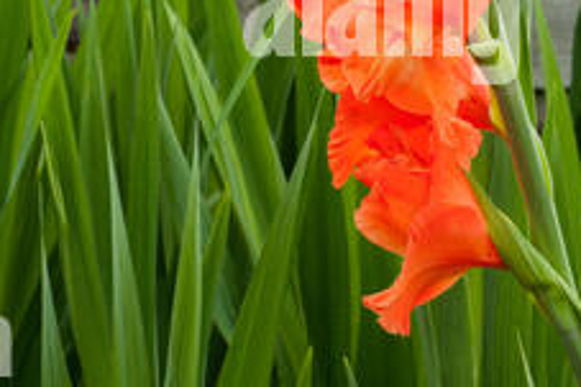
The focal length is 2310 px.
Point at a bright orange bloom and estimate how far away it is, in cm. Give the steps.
Pixel: (423, 234)
Edge pixels: (405, 334), (441, 155)
Size in the image = √((441 - 405)² + (334 - 155)²) = 183 px
Real size ≈ 9.9 cm
Depth = focal length × real size / size in the image = 2310 × 9.9 / 183 = 125.0 cm
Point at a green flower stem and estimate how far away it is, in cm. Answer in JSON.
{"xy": [538, 214], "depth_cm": 121.9}
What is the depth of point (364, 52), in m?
1.17
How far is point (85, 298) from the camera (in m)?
1.75
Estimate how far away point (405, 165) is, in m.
1.25
